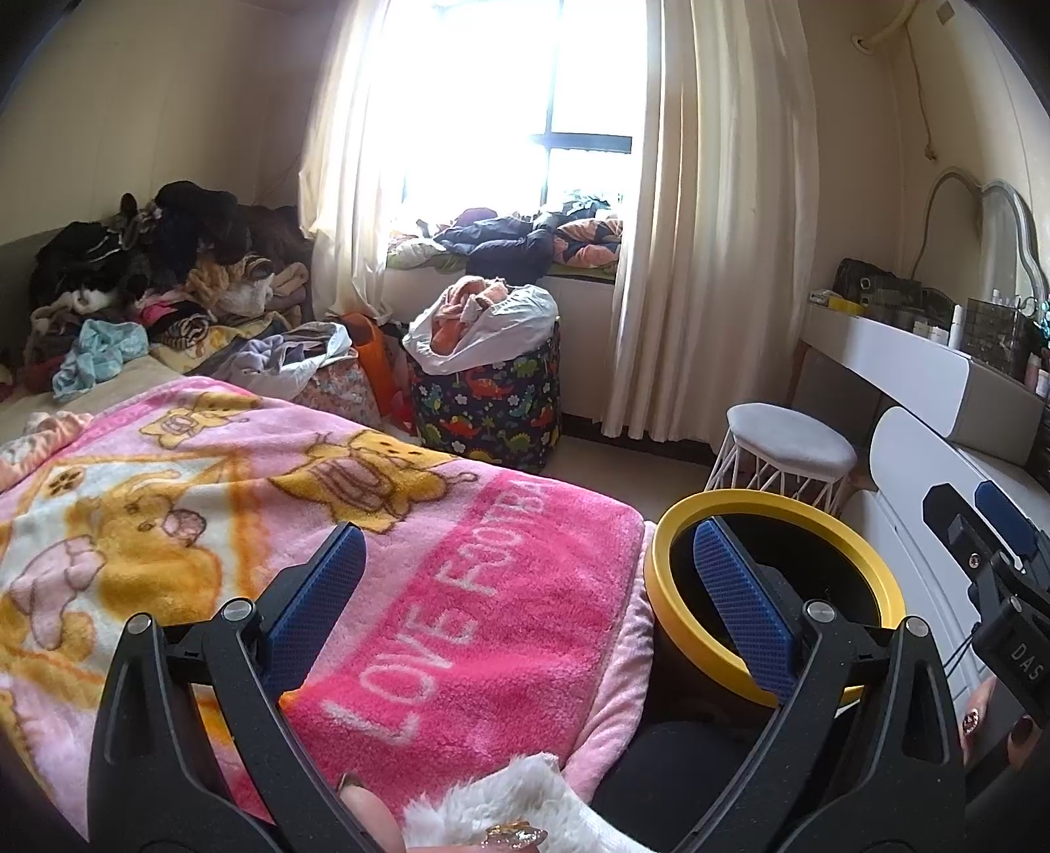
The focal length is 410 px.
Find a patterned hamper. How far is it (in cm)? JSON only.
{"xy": [497, 413], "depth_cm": 124.6}
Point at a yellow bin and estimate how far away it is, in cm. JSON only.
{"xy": [821, 558], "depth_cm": 33.9}
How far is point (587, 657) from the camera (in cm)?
24.2
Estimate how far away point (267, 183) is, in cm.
174.1
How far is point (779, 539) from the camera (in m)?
0.378
